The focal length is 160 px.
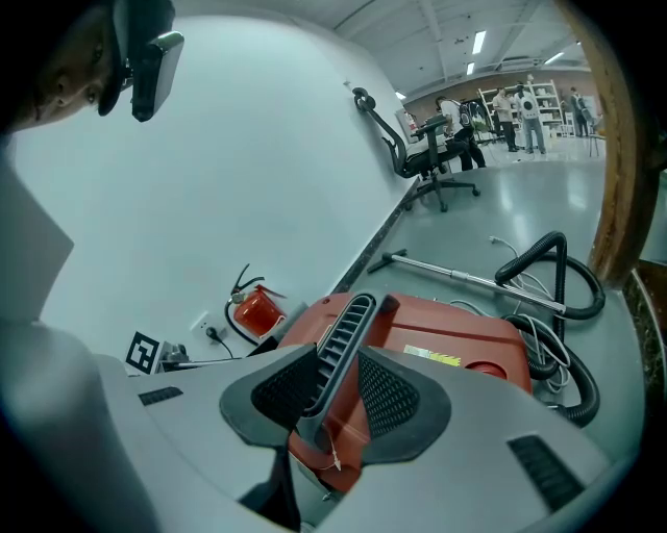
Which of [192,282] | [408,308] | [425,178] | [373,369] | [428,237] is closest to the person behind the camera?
[373,369]

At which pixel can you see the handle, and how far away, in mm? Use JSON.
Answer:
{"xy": [343, 337], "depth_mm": 118}

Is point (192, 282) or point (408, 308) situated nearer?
point (408, 308)

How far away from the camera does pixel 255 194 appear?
545 mm

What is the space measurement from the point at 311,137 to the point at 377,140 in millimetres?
824

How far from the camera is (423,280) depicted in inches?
26.34

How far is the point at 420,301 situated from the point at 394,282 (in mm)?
643

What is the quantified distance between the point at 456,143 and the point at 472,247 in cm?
78.4

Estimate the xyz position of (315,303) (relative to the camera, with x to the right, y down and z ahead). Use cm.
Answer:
(-2.9, 5.2, 21.8)

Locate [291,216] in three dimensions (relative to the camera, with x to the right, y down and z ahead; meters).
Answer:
(-0.193, -0.221, 0.653)

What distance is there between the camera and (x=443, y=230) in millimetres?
877

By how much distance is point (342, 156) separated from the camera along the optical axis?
866mm

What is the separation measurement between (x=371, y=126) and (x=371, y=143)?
0.229 m

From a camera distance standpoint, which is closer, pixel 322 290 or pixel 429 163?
pixel 322 290

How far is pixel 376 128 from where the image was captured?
1.172 meters

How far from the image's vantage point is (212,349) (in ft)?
1.403

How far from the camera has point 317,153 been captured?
737mm

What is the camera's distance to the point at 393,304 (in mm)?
146
